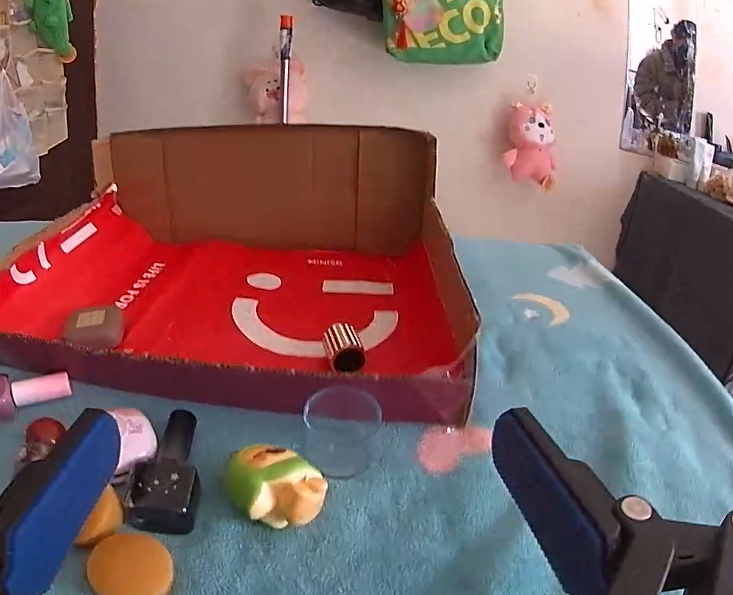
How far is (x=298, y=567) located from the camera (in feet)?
0.57

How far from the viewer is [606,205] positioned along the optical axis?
1.35 m

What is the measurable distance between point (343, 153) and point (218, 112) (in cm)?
104.4

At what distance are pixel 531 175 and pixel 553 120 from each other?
0.21m

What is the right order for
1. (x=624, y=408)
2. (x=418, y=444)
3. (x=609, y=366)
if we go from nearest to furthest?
(x=418, y=444), (x=624, y=408), (x=609, y=366)

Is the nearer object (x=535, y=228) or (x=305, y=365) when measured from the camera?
(x=305, y=365)

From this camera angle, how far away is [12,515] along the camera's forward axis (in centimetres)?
5.4

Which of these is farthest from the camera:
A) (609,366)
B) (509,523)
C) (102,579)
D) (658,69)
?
(658,69)

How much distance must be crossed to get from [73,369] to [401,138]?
0.36 meters

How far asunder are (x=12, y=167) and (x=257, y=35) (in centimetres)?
80.2

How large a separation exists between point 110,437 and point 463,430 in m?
0.21

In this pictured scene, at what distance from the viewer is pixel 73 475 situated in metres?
0.07

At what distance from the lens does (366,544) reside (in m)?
0.19

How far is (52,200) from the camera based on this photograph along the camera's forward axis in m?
1.13

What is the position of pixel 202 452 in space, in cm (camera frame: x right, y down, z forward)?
(-8.9, 8.7, 23.0)

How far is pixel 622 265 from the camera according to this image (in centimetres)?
137.0

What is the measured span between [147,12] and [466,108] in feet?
3.50

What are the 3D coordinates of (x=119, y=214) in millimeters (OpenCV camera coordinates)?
(-281, -95, 459)

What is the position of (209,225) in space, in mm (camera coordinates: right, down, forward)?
(-174, -80, 478)

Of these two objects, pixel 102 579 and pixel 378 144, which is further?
pixel 378 144

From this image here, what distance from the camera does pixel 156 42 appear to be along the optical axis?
117.6 cm

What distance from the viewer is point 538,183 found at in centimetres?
125.3

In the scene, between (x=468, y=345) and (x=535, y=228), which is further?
(x=535, y=228)
